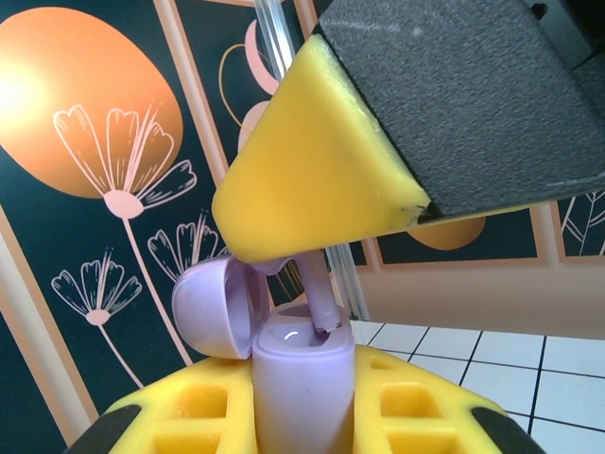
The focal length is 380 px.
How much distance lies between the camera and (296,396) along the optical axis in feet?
0.214

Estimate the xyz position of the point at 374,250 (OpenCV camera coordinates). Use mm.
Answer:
(171, 49, 866)

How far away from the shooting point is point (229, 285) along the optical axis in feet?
0.256

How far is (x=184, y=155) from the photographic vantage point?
0.627 metres

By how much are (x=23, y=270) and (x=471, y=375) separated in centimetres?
64.4

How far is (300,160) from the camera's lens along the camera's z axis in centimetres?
6.2

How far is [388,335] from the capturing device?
2.528ft

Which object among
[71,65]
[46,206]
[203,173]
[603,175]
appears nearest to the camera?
[603,175]

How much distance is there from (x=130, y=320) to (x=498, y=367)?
22.21 inches

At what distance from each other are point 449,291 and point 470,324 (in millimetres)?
79

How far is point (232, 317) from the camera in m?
0.076

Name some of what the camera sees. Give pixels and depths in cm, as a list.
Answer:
- lavender charging case (302, 397): 6.5 cm
- lavender earbud (318, 295): 7.8 cm

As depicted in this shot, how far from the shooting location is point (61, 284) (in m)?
0.471

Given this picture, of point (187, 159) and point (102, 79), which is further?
point (187, 159)

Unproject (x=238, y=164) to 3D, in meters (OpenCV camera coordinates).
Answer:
(-0.012, -0.012, 0.071)

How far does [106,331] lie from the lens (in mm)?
506

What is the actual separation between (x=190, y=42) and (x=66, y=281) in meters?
0.448

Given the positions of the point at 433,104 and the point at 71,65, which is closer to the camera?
the point at 433,104
